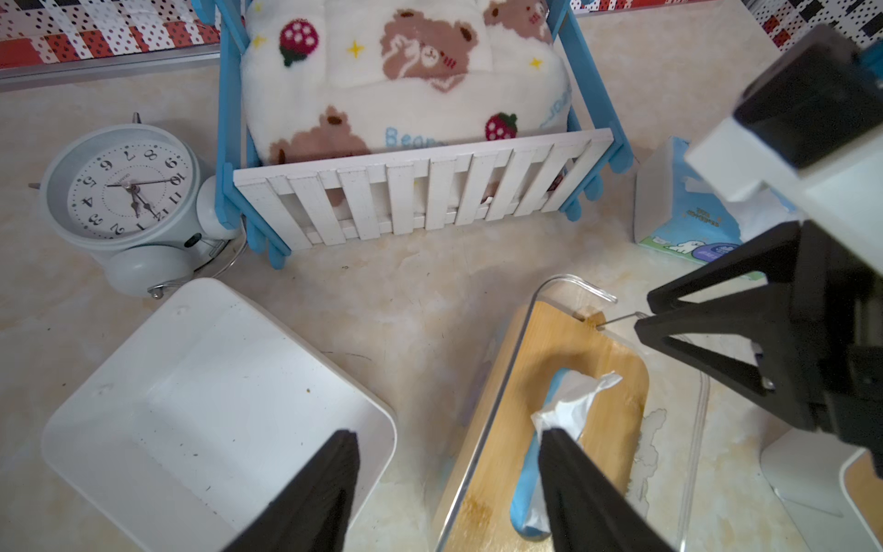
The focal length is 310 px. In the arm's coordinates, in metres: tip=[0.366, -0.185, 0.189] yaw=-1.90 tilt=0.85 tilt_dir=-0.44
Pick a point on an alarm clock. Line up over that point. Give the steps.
Alarm clock: pixel (127, 200)
Going straight down, the gripper lands at: (419, 419)
Gap right in the image ≈ -0.232 m
Gap up in the image ≈ 0.148 m
Image right, in the arm's axes = (cos(yaw), sin(yaw)) = (cos(-1.90), sin(-1.90)) = (-0.323, -0.946)
Image up, in the arm's axes = (-sin(yaw), cos(yaw)) = (0.946, -0.323)
Move = gap right * image right + gap up * image up = -0.232 * (-0.323, -0.946) + 0.148 * (0.946, -0.323) = (0.215, 0.172) m
Goal = tip + move = (0.366, -0.185) + (0.215, 0.172) = (0.581, -0.013) m
Length of the move = sqrt(0.215^2 + 0.172^2) = 0.275 m
Already lined up (within 0.02 m)? 0.275 >= 0.02, so no
